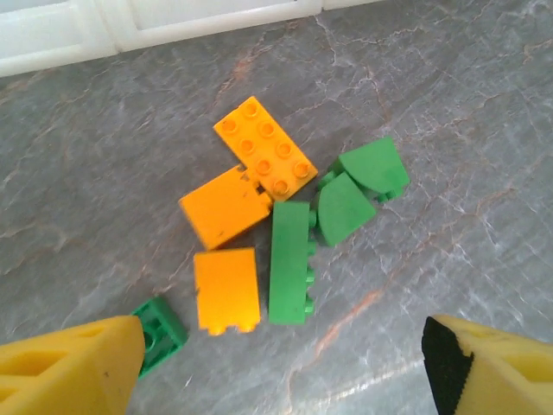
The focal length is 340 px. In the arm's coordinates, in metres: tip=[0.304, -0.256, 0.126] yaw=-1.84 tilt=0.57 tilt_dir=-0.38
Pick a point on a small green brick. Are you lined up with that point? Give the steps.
Small green brick: at (292, 246)
Going straight down, the gripper lands at: (267, 294)
Gap right in the image ≈ 0.013 m
Gap up in the image ≈ 0.024 m
Image right, in the arm's axes = (cos(yaw), sin(yaw)) = (cos(-1.84), sin(-1.84)) = (-0.266, -0.964)
Image up, in the arm's axes = (-sin(yaw), cos(yaw)) = (0.964, -0.266)
Move = gap right * image right + gap up * image up = 0.013 * (-0.266, -0.964) + 0.024 * (0.964, -0.266) = (0.020, -0.019) m
New position = tip + move = (0.304, -0.256) + (0.020, -0.019) = (0.324, -0.275) m
Length of the move = sqrt(0.020^2 + (-0.019)^2) = 0.028 m
Lined up (within 0.02 m)? 0.028 >= 0.02, so no
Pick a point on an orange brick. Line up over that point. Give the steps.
Orange brick: at (248, 130)
Going straight down, the gripper lands at: (267, 294)
Gap right in the image ≈ -0.010 m
Gap up in the image ≈ 0.096 m
Image right, in the arm's axes = (cos(yaw), sin(yaw)) = (cos(-1.84), sin(-1.84)) = (-0.266, -0.964)
Image up, in the arm's axes = (-sin(yaw), cos(yaw)) = (0.964, -0.266)
Move = gap right * image right + gap up * image up = -0.010 * (-0.266, -0.964) + 0.096 * (0.964, -0.266) = (0.095, -0.016) m
New position = tip + move = (0.304, -0.256) + (0.095, -0.016) = (0.399, -0.272) m
Length of the move = sqrt(0.095^2 + (-0.016)^2) = 0.096 m
Lined up to begin with (within 0.02 m)? 0.096 >= 0.02, so no
